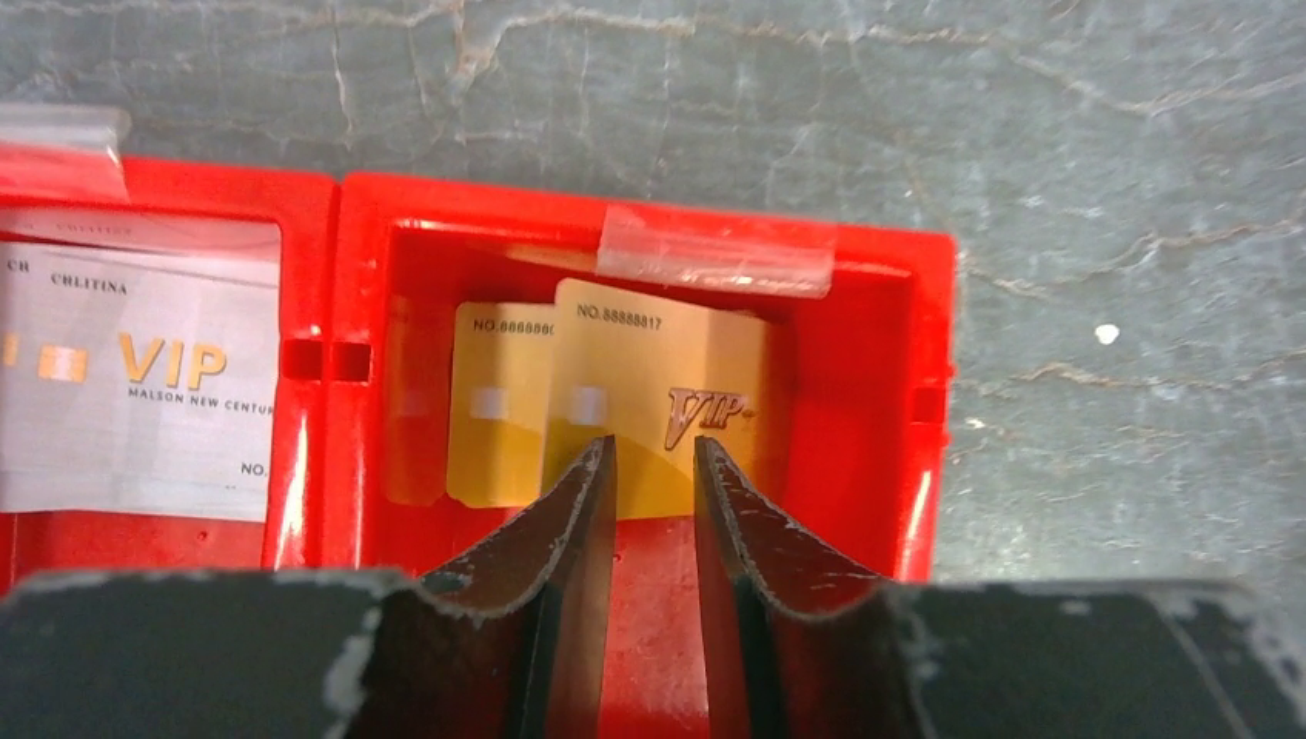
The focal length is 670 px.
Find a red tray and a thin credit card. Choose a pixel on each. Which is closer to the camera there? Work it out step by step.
Red tray: at (438, 239), depth ≈ 12.7 cm
Thin credit card: at (673, 370), depth ≈ 16.7 cm
Depths: 12.7 < 16.7
Closer: red tray
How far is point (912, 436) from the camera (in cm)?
13.3
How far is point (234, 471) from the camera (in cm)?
17.7
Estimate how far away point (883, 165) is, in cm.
21.3
